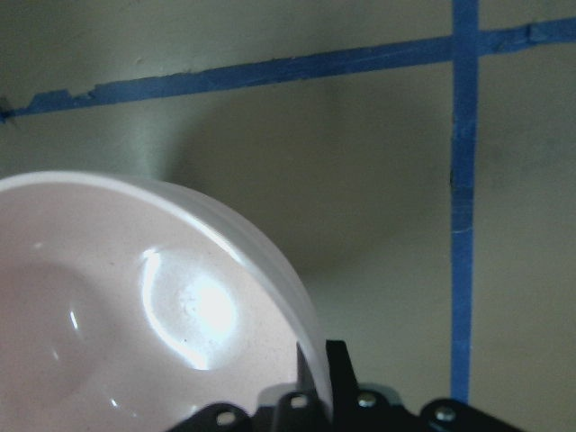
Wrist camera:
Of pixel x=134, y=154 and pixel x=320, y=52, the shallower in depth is pixel x=320, y=52.
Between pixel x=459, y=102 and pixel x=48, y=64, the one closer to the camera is pixel x=459, y=102.
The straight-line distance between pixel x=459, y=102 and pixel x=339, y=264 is 3.8 inches.
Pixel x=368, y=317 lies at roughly 8.9 inches from the camera.
